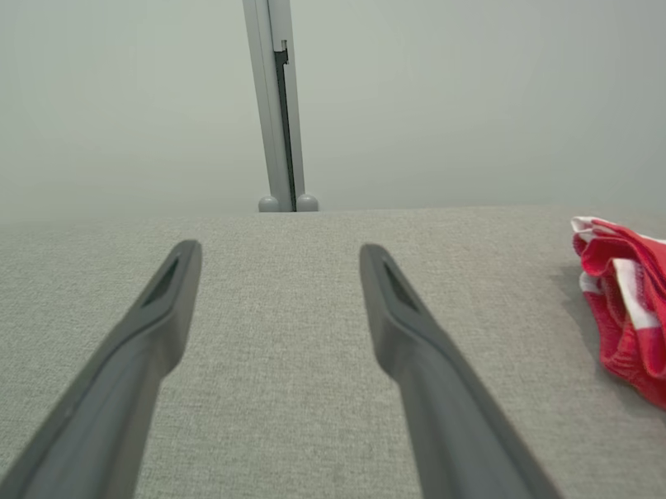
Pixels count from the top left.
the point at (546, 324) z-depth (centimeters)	27
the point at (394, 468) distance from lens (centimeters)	20
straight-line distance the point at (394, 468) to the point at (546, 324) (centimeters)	14
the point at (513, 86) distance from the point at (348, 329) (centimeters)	50
